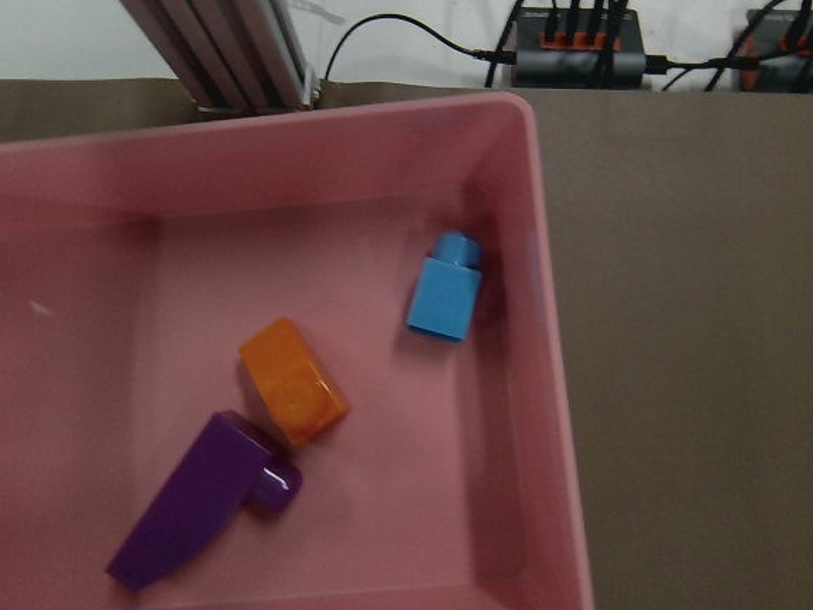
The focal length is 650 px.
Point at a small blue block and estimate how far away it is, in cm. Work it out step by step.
Position in the image: (442, 305)
Edges: (434, 336), (462, 235)
Apparent size = sqrt((462 - 434)^2 + (336 - 235)^2) = 105 px
Physical size ≈ 5.7 cm
Depth = focal length * physical size / apparent size = 650 * 5.7 / 105 = 35.3 cm
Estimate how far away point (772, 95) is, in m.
0.391
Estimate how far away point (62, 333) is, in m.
0.382
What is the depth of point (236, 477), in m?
0.332
